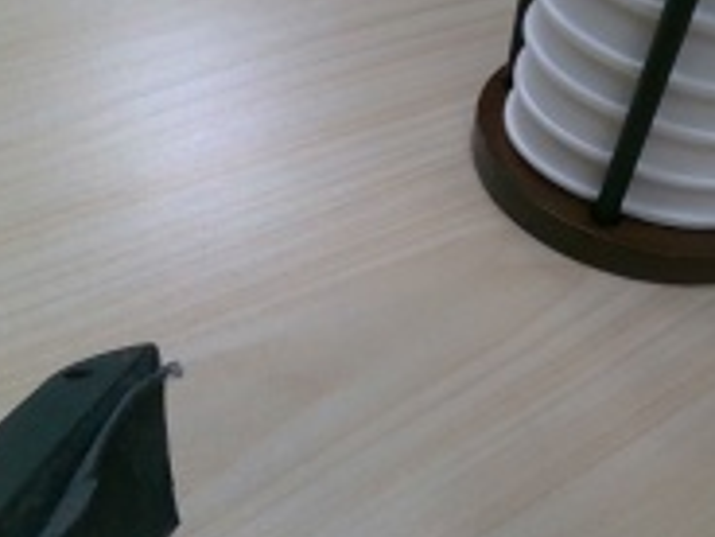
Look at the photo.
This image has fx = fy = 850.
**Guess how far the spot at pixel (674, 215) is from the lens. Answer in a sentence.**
The camera is 216mm from the spot at pixel (674, 215).

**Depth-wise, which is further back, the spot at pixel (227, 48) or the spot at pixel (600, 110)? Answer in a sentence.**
It's the spot at pixel (227, 48).

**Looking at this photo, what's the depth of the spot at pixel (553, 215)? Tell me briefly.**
Somewhere near 223mm.

